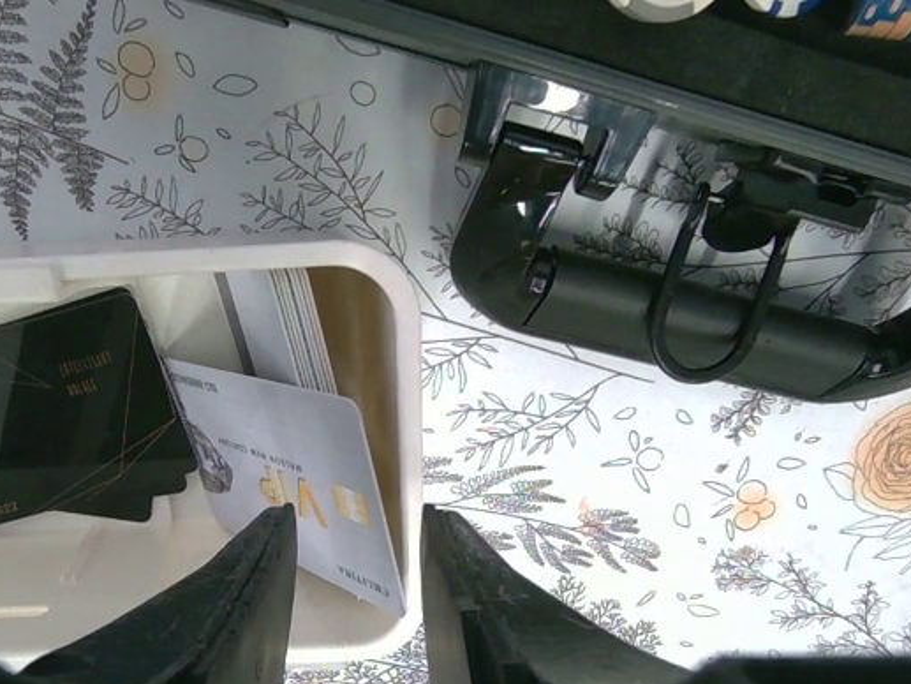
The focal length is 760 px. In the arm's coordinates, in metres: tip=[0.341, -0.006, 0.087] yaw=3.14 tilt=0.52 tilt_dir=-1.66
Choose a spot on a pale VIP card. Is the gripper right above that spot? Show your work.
Pale VIP card: pixel (279, 432)
Where the gripper would land: (360, 499)
Gap right in the picture ~ -0.018 m
Gap up in the picture ~ 0.008 m
Picture right, in the arm's axes = (cos(yaw), sin(yaw)) = (cos(3.14), sin(3.14)) = (-1.000, 0.002)
Picture up, in the arm's axes = (-sin(yaw), cos(yaw)) = (-0.002, -1.000)
Move = gap right * picture right + gap up * picture up = -0.018 * (-1.000, 0.002) + 0.008 * (-0.002, -1.000) = (0.018, -0.008) m
Goal = tip + move = (0.341, -0.006) + (0.018, -0.008) = (0.359, -0.014) m
Distance to move = sqrt(0.018**2 + (-0.008)**2) = 0.01970 m
Lined up (within 0.02 m)? 0.01970 < 0.02, so yes
